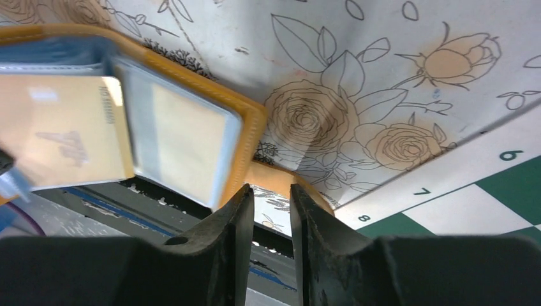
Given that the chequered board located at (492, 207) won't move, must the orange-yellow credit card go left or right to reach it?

right

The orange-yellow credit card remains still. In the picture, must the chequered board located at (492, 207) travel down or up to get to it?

up

